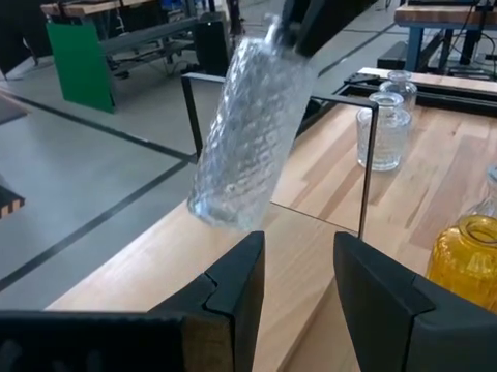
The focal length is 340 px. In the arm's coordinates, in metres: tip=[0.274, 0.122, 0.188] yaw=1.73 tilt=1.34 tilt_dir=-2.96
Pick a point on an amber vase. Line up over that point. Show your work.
Amber vase: pixel (474, 264)
Where the gripper would land: below the picture
Offset right in the picture ≈ 0.128 m
Offset up in the picture ≈ 0.094 m
Picture right, in the arm's axes = (cos(yaw), sin(yaw)) = (cos(1.73), sin(1.73)) = (-0.159, 0.987)
Picture up, in the arm's axes = (-sin(yaw), cos(yaw)) = (-0.987, -0.159)
Move = offset right × picture right + offset up × picture up = 0.128 × (-0.159, 0.987) + 0.094 × (-0.987, -0.159) = (-0.113, 0.111) m
Target = tip + move = (0.274, 0.122) + (-0.113, 0.111) = (0.161, 0.233) m
Distance to move = √((-0.113)² + 0.111²) = 0.158 m
Lined up to begin with (within 0.02 m)? 0.158 ≥ 0.02, so no
